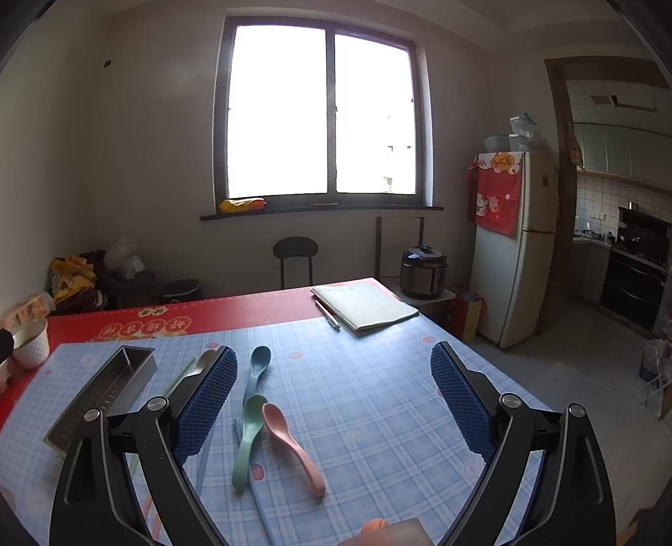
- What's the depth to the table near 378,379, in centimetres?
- I'd estimate 40 cm.
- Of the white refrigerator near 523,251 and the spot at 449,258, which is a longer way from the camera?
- The spot at 449,258 is the farther one.
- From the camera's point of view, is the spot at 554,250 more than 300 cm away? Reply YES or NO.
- NO
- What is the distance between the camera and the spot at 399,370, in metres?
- Estimated at 0.42 m.
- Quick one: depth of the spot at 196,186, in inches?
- Around 48 in.
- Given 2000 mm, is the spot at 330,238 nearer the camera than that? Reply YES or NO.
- YES
